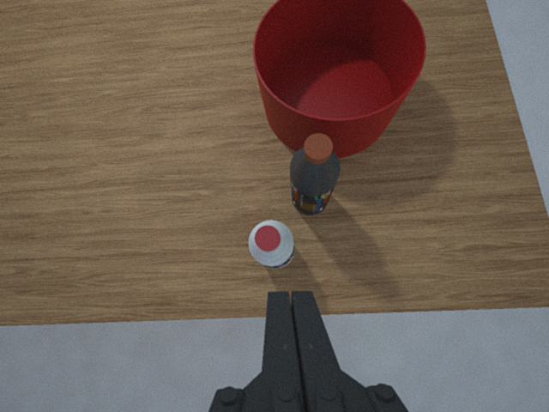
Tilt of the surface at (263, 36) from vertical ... 0°
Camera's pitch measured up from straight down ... 15°
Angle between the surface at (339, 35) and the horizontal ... 88°
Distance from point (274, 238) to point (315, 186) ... 3.1 in
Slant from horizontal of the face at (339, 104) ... 0°
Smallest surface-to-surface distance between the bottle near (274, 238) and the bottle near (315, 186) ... 1.8 in
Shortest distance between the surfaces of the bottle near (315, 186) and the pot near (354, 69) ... 1.6 in
